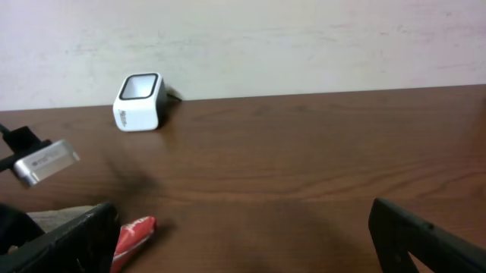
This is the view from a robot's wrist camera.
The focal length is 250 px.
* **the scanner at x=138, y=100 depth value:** 46.4 cm.
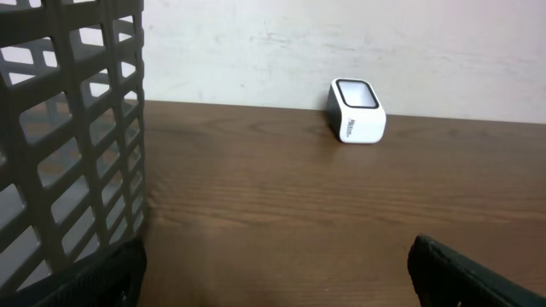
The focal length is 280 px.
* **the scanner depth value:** 48.2 cm.
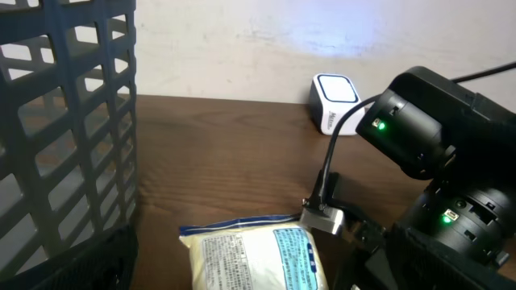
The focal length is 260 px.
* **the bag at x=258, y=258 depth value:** 23.0 cm.
